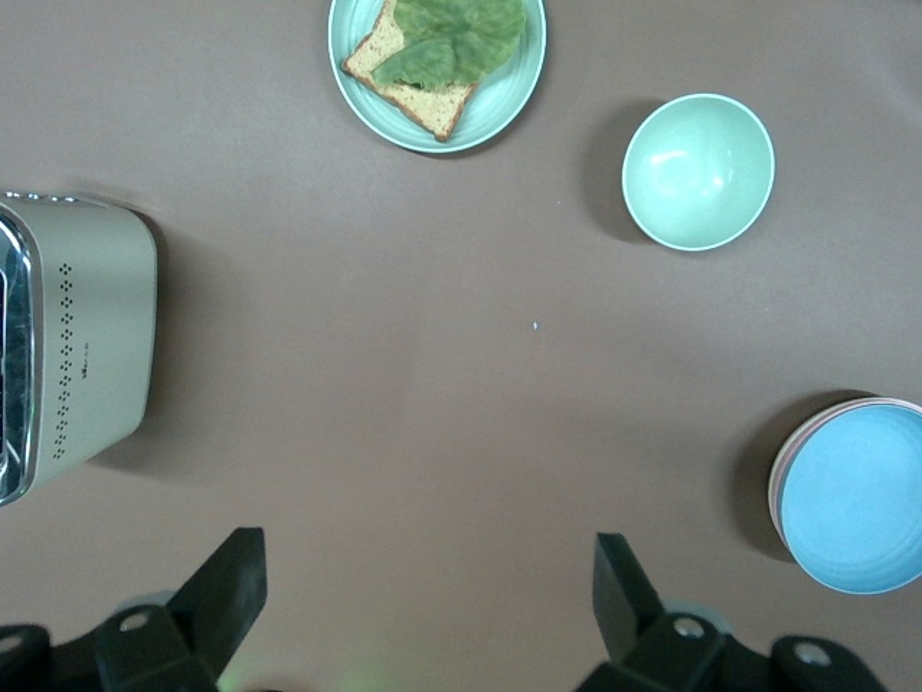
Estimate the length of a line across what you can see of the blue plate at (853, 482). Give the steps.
True size ≈ 19.4 cm
Opposite edges: (850, 411), (850, 591)
Size in pixels = 591 − 411 = 180 px
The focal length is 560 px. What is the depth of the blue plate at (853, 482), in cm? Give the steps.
Depth = focal length × true size / size in pixels = 560 × 19.4 / 180 = 60.4 cm
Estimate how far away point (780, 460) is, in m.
0.571
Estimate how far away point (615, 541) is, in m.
0.141
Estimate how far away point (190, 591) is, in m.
0.118
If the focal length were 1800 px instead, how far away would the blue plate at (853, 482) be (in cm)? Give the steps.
Depth = focal length × true size / size in pixels = 1800 × 19.4 / 180 = 194.0 cm
